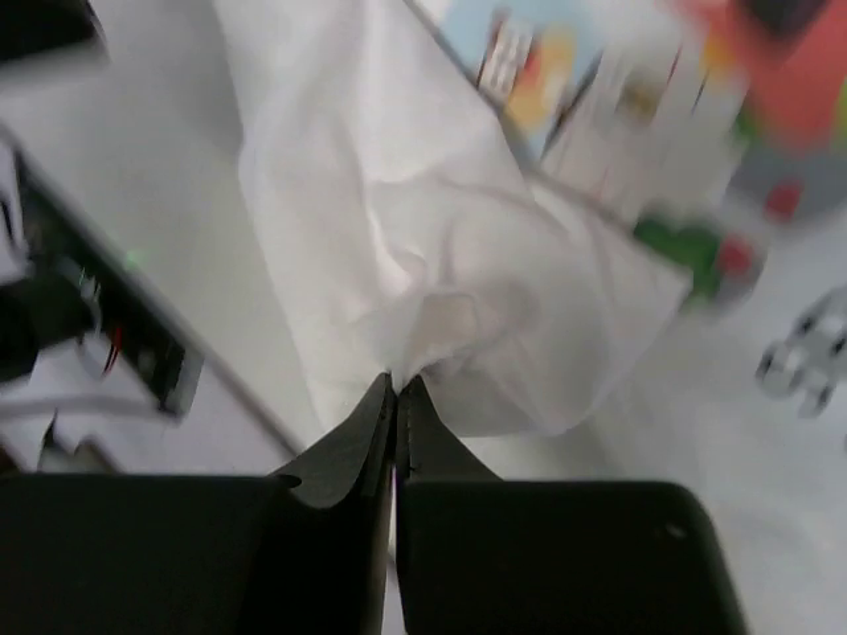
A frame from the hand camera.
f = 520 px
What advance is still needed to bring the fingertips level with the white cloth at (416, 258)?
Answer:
4.9 centimetres
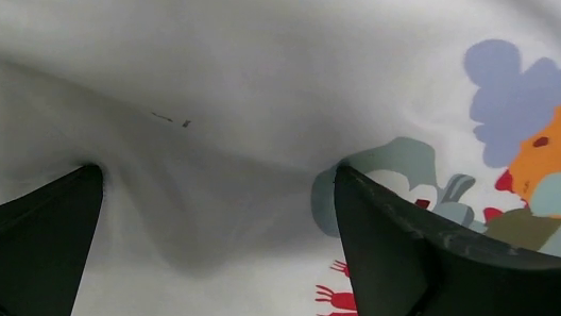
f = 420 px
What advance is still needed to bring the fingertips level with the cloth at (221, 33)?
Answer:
2.0 centimetres
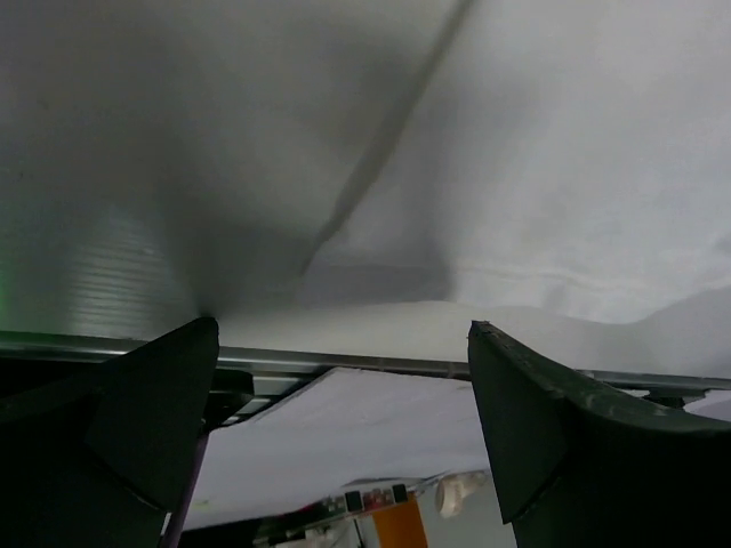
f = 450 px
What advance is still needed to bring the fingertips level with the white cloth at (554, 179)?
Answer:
1.3 centimetres
